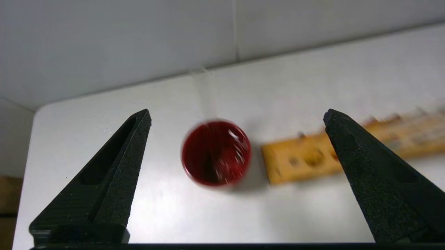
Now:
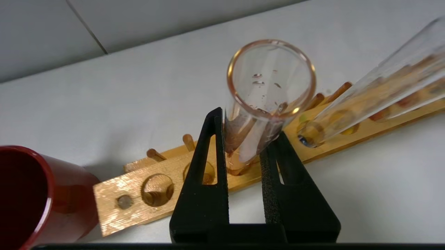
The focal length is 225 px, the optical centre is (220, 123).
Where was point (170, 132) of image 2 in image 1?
[287, 125]
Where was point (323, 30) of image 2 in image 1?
[413, 57]
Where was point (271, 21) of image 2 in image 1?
[367, 46]
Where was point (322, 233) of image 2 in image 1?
on the gripper
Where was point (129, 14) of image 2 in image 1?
[265, 37]
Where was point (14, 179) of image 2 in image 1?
[202, 142]
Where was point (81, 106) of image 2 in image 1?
[221, 100]
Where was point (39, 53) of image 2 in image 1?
[196, 60]
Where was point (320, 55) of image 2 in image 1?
[409, 77]
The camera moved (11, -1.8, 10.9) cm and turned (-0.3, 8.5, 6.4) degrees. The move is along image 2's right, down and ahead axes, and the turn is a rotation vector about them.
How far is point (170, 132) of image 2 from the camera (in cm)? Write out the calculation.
In image 1: (287, 125)
Lens distortion: small
Without the rotation = (287, 125) rotated by (0.3, -8.5, -6.4) degrees = (252, 118)
Parallax in x = 252 - 170 = 82 px
Pixels from centre = 252 - 220 = 32 px
Depth = (focal length * move right - pixels from centre * move ahead) / parallax = (225 * 11 - 32 * 10.9) / 82 = (2475 - 348.8) / 82 = 2126.2 / 82 = 25.9 cm
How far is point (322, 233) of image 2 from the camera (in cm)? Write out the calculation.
In image 1: it moves with the camera, so can't triangulate
Depth ≈ 6.6 cm
